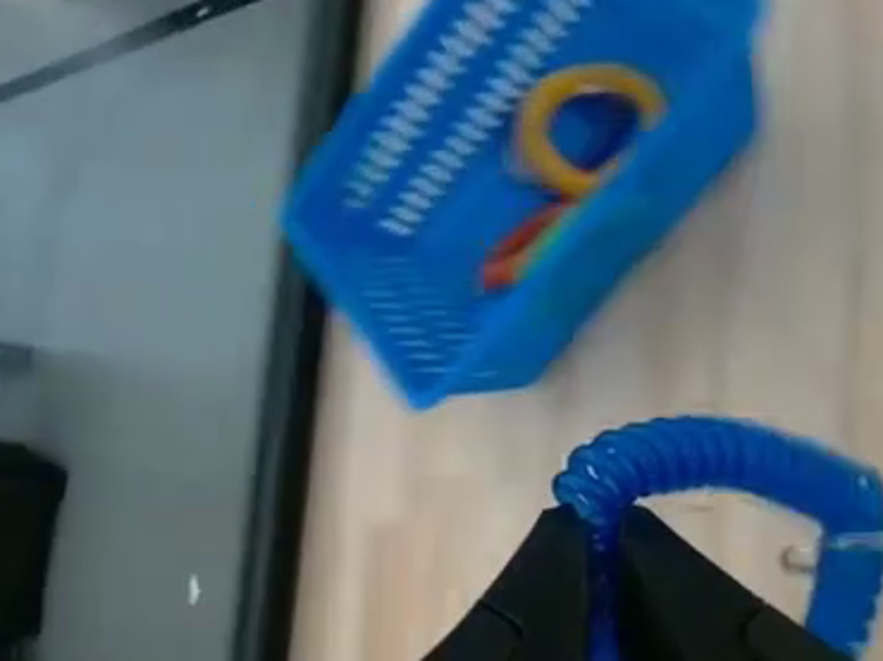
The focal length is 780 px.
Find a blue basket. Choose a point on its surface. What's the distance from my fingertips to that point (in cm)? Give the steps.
Where the fingertips would meet: pixel (600, 550), depth ~ 11.0 cm
Blue basket: pixel (521, 175), depth ~ 30.2 cm
Ahead = object depth - fingertip depth = 30.2 - 11.0 = 19.2 cm
Right of the fingertips ~ -1.3 cm
Down from the fingertips ~ -11.3 cm
Distance = sqrt(ahead**2 + right**2 + down**2) = sqrt(19.2**2 + (-1.3)**2 + (-11.3)**2) = 22.3 cm
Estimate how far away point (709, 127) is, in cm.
23.1
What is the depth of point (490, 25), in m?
0.279
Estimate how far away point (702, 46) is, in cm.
24.5
